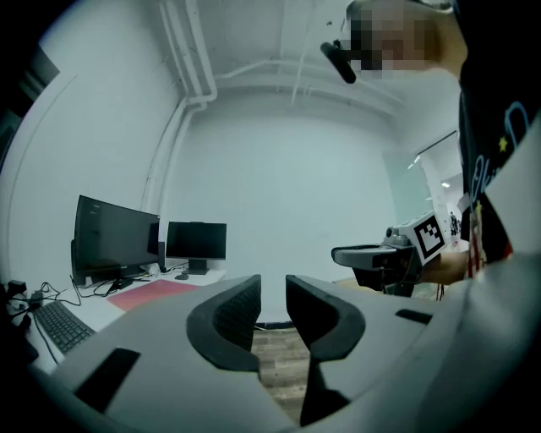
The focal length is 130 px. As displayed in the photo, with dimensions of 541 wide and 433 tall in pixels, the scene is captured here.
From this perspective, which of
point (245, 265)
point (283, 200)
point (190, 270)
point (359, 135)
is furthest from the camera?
point (359, 135)

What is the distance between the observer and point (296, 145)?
61.92 inches

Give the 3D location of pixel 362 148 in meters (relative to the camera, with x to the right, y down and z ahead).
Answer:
(1.456, -1.092, 1.705)

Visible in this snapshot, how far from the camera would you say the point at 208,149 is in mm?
1442

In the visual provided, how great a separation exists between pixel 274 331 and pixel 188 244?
1292mm

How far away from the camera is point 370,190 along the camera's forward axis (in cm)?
157.0

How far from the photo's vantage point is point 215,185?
1.362m

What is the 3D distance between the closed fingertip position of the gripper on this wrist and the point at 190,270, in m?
1.216

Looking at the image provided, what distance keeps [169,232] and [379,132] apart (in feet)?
12.222

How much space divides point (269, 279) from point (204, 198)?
3.733ft

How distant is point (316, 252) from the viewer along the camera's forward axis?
1352mm

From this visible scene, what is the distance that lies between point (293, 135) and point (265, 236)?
1413mm

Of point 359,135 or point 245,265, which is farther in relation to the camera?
point 359,135

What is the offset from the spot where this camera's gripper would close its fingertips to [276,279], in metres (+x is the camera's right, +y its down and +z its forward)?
(0.029, 0.633, 1.155)

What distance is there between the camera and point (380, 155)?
173.5cm

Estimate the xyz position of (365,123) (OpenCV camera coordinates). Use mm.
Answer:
(1826, -1823, 1870)

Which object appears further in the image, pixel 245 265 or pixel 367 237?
pixel 367 237

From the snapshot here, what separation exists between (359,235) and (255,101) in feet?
8.439

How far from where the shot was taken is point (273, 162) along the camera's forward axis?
1490 millimetres

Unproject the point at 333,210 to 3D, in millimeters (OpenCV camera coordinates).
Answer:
(727, -57, 1459)

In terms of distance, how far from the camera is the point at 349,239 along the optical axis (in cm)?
141.6

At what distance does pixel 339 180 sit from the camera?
1538 millimetres

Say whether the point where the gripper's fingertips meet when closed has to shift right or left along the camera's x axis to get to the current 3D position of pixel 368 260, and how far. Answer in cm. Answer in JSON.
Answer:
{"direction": "right", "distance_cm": 13.0}

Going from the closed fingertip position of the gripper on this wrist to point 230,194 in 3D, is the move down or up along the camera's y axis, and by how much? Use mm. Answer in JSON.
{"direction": "up", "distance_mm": 285}

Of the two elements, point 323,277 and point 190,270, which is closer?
point 190,270

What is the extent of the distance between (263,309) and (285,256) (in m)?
0.638

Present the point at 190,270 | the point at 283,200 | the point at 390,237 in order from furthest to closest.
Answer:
the point at 283,200
the point at 190,270
the point at 390,237
